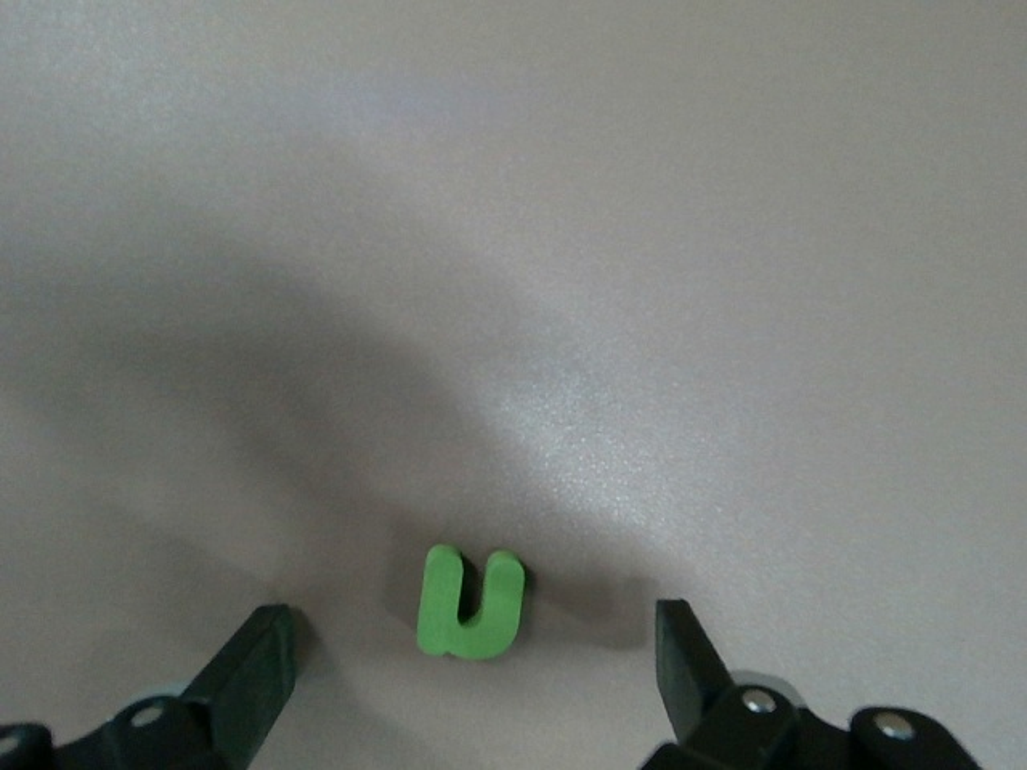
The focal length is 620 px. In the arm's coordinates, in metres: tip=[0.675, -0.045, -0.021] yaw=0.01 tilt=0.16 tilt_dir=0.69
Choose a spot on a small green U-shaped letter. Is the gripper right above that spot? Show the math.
Small green U-shaped letter: pixel (487, 634)
Spot straight below the gripper: (476, 613)
Offset right in the image ≈ 0.002 m
Offset up in the image ≈ 0.003 m
Image right, in the arm's axes = (cos(yaw), sin(yaw)) = (cos(0.01), sin(0.01)) = (1.000, 0.010)
Image up, in the arm's axes = (-sin(yaw), cos(yaw)) = (-0.010, 1.000)
Move = offset right × image right + offset up × image up = 0.002 × (1.000, 0.010) + 0.003 × (-0.010, 1.000) = (0.002, 0.003) m
Goal = tip + move = (0.675, -0.045) + (0.002, 0.003) = (0.677, -0.042) m
Length of the move = √(0.002² + 0.003²) = 0.004 m
Lined up (within 0.02 m)? 0.004 < 0.02, so yes
